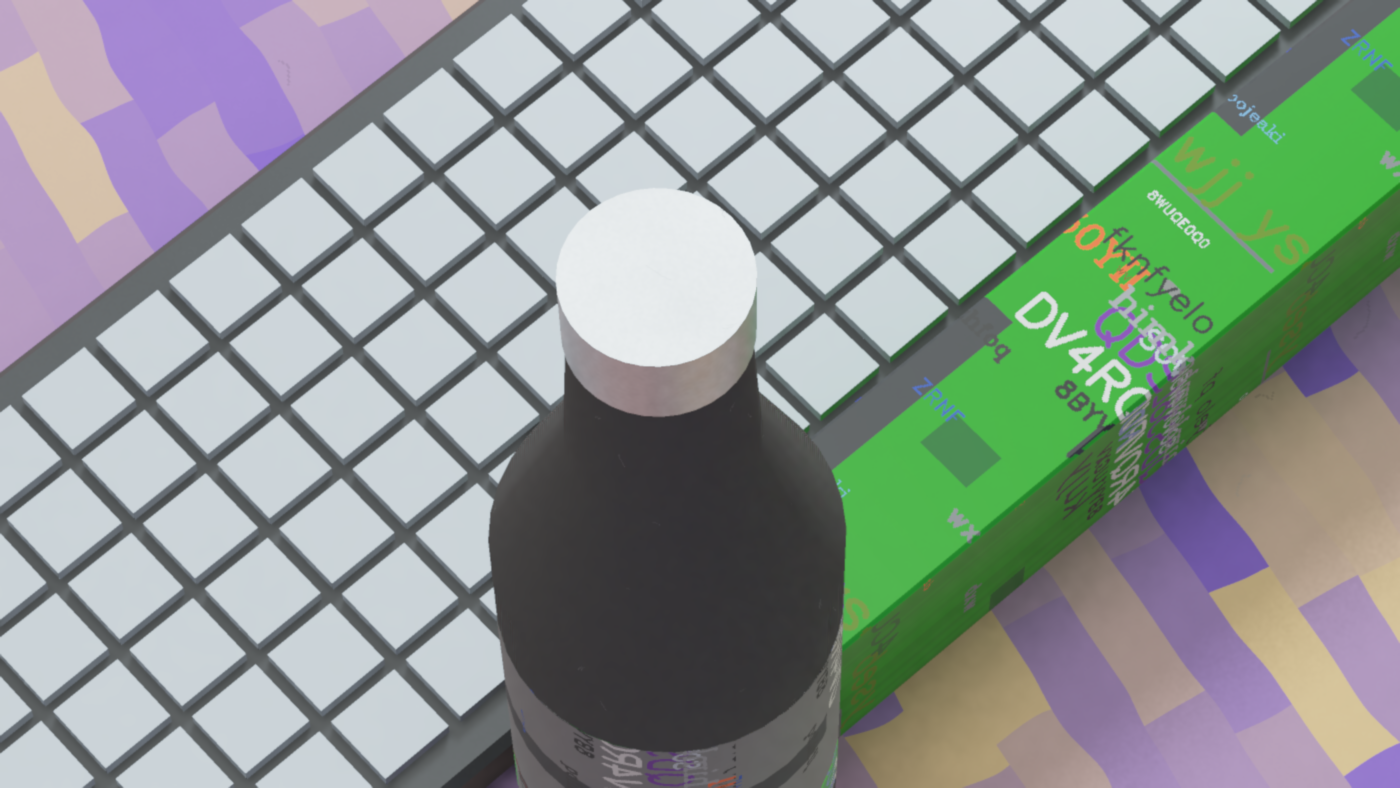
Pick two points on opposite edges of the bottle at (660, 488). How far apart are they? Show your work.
True size ≈ 5.7 cm
Edge pixels: (497, 488), (837, 488)
Size in pixels = 837 − 497 = 340 px
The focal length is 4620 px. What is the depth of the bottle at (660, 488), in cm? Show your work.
Distance from the camera = focal length × true size / size in pixels = 4620 × 5.7 / 340 = 77.5 cm
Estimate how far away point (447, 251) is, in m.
0.933
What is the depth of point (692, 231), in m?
0.691
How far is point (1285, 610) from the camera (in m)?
0.914
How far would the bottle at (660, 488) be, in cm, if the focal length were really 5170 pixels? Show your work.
Distance from the camera = focal length × true size / size in pixels = 5170 × 5.7 / 340 = 86.7 cm
